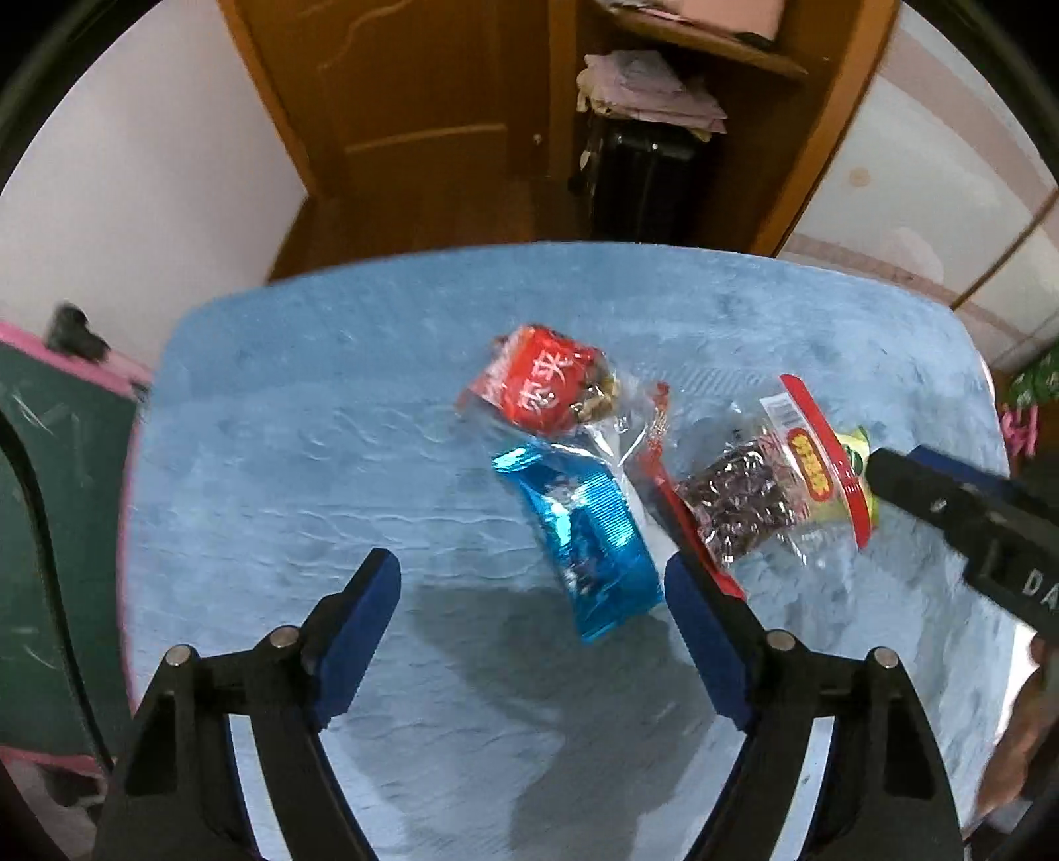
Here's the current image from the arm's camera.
The side of the image the red strip at column 827, row 457 must move toward to reach the red packet at column 539, row 386 is the left.
To reach the red strip at column 827, row 457, the shiny blue packet at column 582, row 540 would have to move horizontally in the image, toward the right.
The way the shiny blue packet at column 582, row 540 must go, vertically in the frame, to land at the red packet at column 539, row 386 is up.
